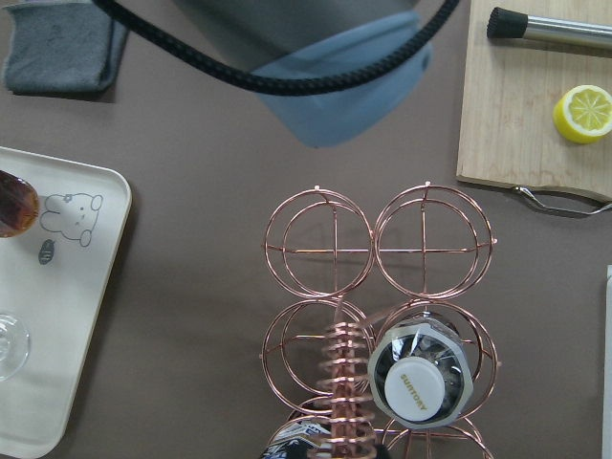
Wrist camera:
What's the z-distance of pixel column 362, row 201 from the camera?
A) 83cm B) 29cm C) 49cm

C

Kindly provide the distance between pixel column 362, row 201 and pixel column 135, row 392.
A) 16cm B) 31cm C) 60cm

B

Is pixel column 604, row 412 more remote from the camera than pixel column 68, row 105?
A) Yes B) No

B

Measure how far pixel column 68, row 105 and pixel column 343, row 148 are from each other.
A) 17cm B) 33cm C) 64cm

B

